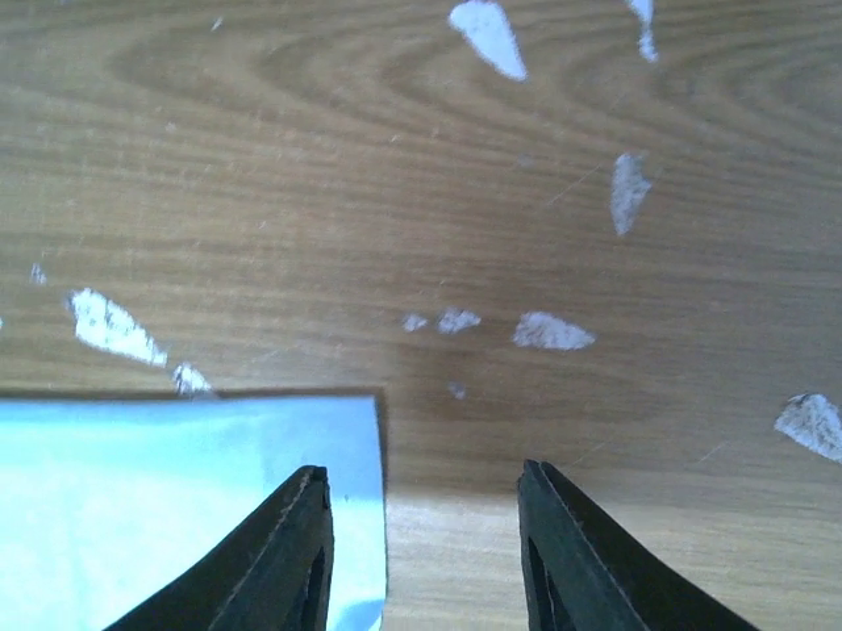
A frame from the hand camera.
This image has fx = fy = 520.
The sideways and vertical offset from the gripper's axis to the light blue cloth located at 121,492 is 3.2 inches left and 1.2 inches down.
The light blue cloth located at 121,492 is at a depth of 5.3 inches.
